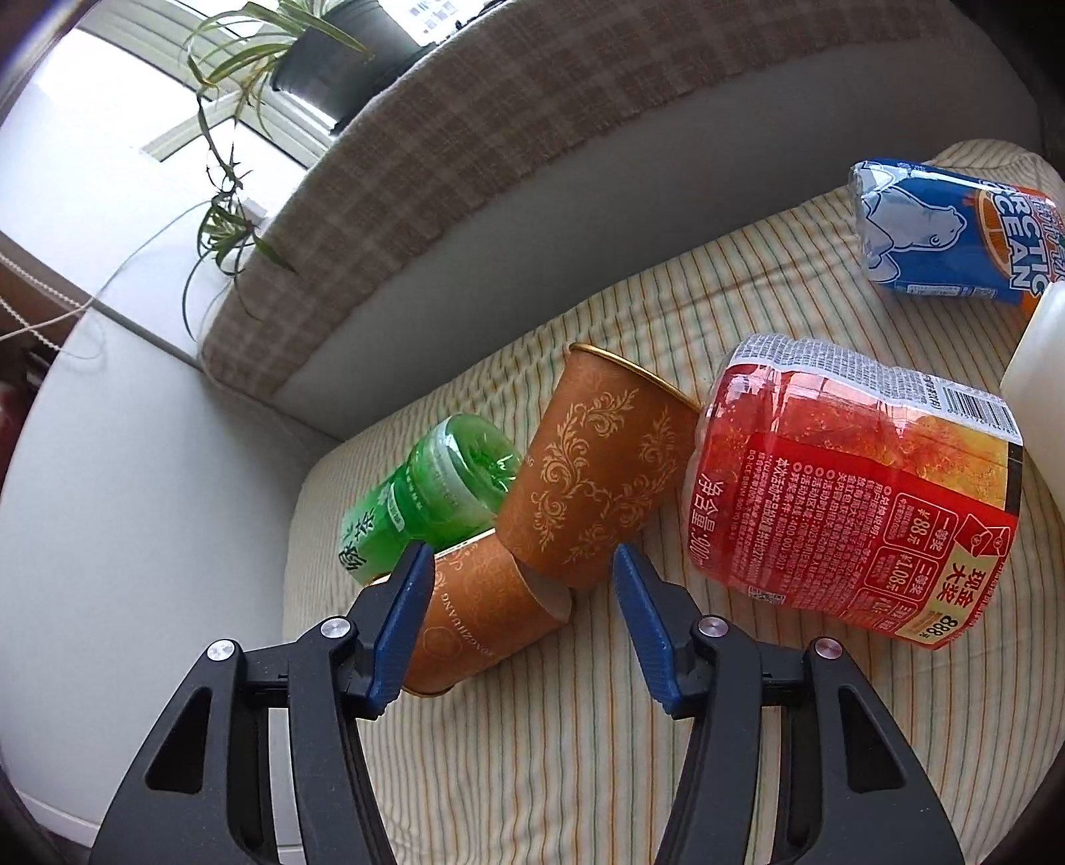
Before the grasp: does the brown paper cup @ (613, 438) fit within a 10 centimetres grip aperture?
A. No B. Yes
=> B
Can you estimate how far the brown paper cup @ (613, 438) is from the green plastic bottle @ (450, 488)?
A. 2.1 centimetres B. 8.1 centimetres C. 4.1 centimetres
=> B
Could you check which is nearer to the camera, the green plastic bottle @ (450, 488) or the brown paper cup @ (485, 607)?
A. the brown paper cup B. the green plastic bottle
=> A
